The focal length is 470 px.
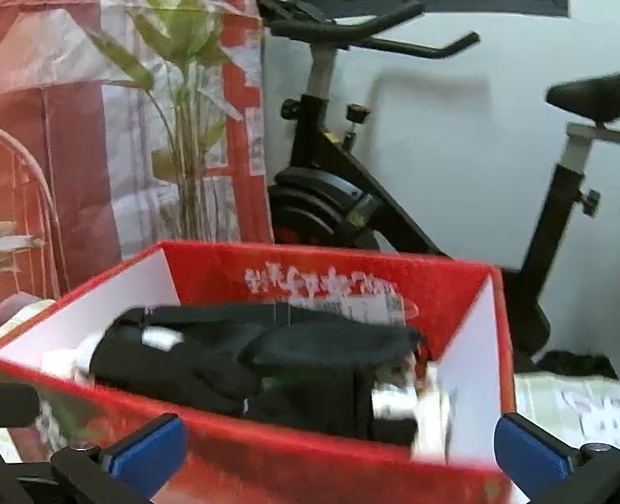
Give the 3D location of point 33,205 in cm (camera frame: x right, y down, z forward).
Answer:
(-40.7, -7.8, 61.3)

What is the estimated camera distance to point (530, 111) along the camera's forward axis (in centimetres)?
105.3

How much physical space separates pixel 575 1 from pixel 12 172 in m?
1.210

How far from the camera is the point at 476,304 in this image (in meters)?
0.351

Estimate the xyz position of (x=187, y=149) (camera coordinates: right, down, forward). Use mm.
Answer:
(-230, -193, 855)

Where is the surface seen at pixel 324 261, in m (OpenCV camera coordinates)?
(0.012, 0.008, 0.389)

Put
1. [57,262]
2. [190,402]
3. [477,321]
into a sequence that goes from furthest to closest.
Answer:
[57,262] > [477,321] > [190,402]

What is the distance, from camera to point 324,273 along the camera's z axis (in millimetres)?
392

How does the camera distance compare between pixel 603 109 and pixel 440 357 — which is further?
pixel 603 109

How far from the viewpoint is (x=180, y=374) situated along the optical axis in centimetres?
22.7

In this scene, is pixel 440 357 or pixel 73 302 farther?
pixel 440 357

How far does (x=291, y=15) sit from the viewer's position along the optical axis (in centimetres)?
95.4

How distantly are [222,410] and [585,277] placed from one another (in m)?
1.145

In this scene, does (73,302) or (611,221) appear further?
(611,221)

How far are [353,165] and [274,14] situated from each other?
387 mm

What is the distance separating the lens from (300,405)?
0.212 m

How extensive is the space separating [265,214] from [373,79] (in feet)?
1.700

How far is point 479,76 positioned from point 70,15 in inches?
37.05

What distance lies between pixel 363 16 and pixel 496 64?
44.1cm

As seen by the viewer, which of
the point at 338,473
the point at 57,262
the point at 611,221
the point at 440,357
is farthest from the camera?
the point at 611,221

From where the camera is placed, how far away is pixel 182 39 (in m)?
0.789

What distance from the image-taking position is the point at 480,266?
0.349 meters

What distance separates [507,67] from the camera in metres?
1.054
